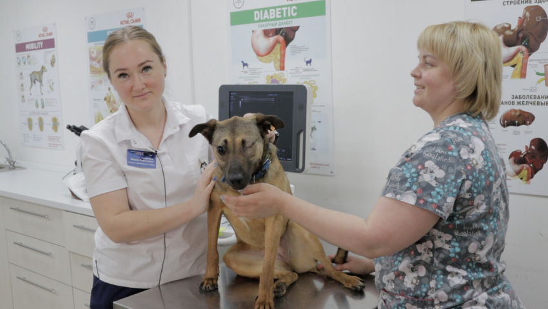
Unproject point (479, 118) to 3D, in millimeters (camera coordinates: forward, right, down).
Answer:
(1146, 546, -96)

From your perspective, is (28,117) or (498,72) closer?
(498,72)

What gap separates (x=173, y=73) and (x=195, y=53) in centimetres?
26

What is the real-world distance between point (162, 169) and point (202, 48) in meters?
1.51

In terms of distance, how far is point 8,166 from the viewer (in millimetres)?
4305

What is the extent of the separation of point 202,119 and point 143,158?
31 cm

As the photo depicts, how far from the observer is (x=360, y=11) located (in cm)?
220

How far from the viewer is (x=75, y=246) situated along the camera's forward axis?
279 cm

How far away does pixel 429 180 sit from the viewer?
1029mm

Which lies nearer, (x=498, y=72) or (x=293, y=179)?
(x=498, y=72)

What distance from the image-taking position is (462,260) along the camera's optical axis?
3.55 feet

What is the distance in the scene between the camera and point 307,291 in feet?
5.20

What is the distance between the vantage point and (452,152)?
40.7 inches

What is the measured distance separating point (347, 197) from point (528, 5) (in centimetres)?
123

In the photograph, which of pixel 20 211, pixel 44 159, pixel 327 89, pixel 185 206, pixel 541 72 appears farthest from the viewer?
pixel 44 159

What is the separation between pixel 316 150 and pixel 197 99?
982 millimetres

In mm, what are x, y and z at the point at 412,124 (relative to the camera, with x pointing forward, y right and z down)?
(2113, 677, -145)

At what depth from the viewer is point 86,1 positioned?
3.48 m

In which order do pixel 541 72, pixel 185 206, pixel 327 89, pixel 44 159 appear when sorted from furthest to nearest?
pixel 44 159, pixel 327 89, pixel 541 72, pixel 185 206

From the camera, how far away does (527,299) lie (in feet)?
6.28

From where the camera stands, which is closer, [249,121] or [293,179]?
[249,121]

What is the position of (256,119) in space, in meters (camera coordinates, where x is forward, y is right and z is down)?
(1.52, -0.06, -0.12)

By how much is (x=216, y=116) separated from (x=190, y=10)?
0.73 metres
